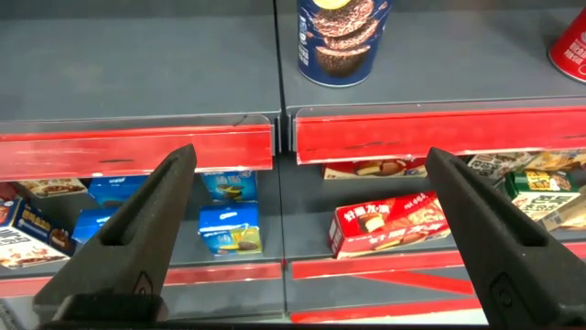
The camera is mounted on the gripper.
<question>What is the direct line distance between the spot at [297, 181] and the red edge strip located at [137, 146]? Report lengths in centimetres. Answer in JSON.</question>
<answer>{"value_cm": 41.3}</answer>
<question>need distance the spot at [490, 307] to the spot at [188, 159]
Report lengths in centimetres. Answer in JSON.</question>
<answer>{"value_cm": 10.7}</answer>
<question>the depth at the spot at [490, 307]? Report lengths in centimetres. Answer in JSON.</question>
<answer>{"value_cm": 8.4}</answer>
<question>Which one is farther, camera-wise: the spot at [188, 159] or the spot at [297, 181]? Answer in JSON.</question>
<answer>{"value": "spot at [297, 181]"}</answer>
<question>Is the red edge strip located at [137, 146] nearer than 30 centimeters to the camera or not? Answer in JSON.</question>
<answer>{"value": true}</answer>
<question>Looking at this photo, is the spot at [208, 13] farther from the camera than the spot at [434, 99]? Answer in JSON.</question>
<answer>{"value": true}</answer>
<question>What's the depth to the spot at [195, 86]? Report lengths in centimetres. Answer in JSON.</question>
<answer>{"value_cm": 25.5}</answer>
<question>How far back from the lens is the spot at [508, 275]? Report lengths in centimetres. Answer in JSON.</question>
<answer>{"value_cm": 7.7}</answer>
